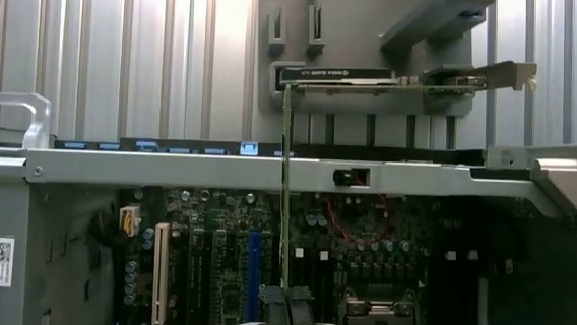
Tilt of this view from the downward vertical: 6 deg
